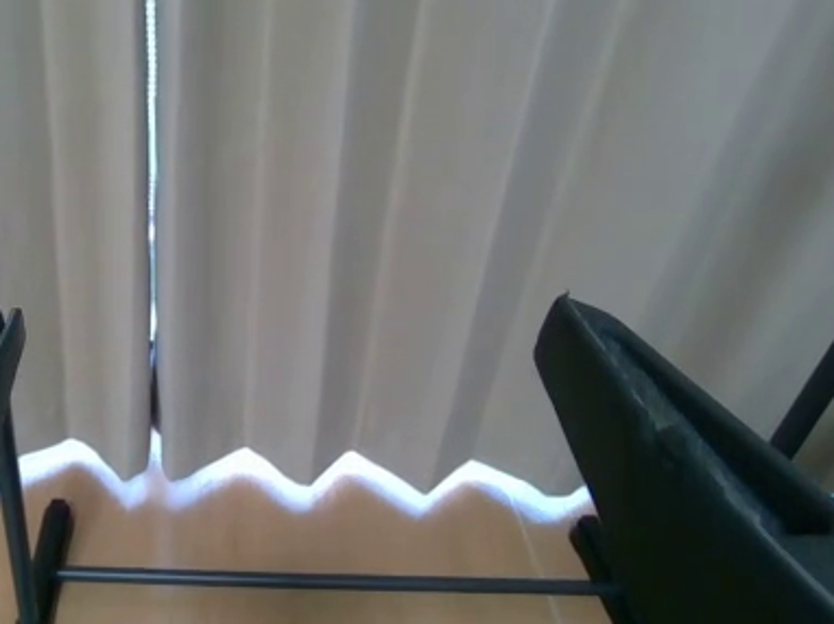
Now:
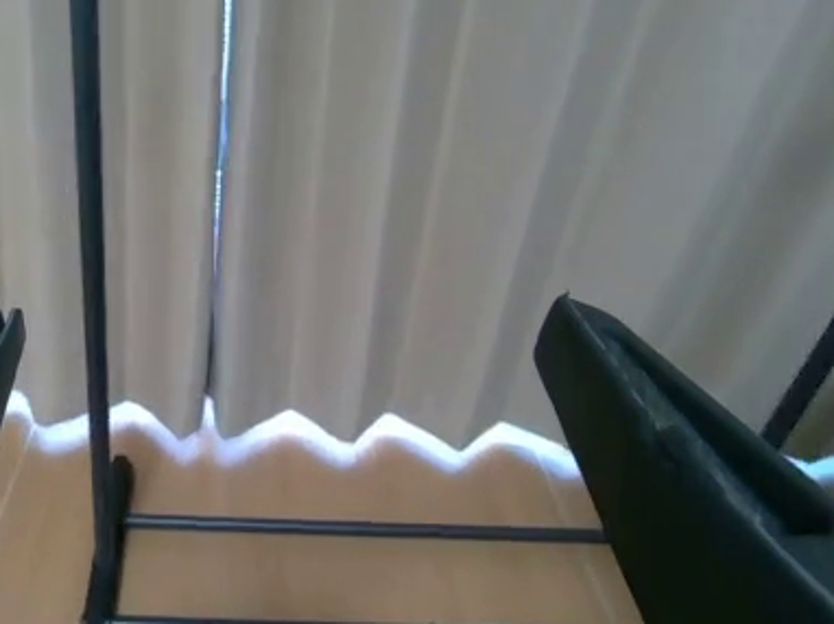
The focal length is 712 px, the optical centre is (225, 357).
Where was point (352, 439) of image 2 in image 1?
[310, 480]
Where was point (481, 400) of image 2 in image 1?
[448, 436]
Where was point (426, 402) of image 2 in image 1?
[390, 438]
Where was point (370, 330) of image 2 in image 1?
[324, 365]
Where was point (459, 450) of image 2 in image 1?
[425, 492]
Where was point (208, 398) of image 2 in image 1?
[155, 434]
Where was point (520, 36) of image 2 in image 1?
[477, 46]
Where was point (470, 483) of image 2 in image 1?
[437, 529]
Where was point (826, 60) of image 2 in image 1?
[816, 72]
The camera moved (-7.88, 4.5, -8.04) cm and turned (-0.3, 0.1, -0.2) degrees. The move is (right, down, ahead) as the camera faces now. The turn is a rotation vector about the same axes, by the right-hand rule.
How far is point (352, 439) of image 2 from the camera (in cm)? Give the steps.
Match in image 1: (310, 480)
Lens distortion: small
Corrected for the turn = (310, 480) rotated by (0.3, -0.1, 0.2) degrees = (308, 476)
Shift in x = 308 - 352 = -44 px
Pixels from centre = 308 - 225 = 83 px
Depth = (focal length * move right - pixels from centre * move ahead) / shift = (712 * (-7.88) - 83 * (-8.04)) / (-44) = (-5610.56 - (-667.32)) / (-44) = -4943.24 / (-44) = 112.3 cm
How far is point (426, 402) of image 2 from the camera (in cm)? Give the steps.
Match in image 1: (390, 438)
Lens distortion: small
Corrected for the turn = (390, 438) rotated by (0.3, -0.1, 0.2) degrees = (388, 435)
Shift in x = 388 - 426 = -38 px
Pixels from centre = 388 - 225 = 163 px
Depth = (focal length * move right - pixels from centre * move ahead) / shift = (712 * (-7.88) - 163 * (-8.04)) / (-38) = (-5610.56 - (-1310.52)) / (-38) = -4300.04 / (-38) = 113.2 cm
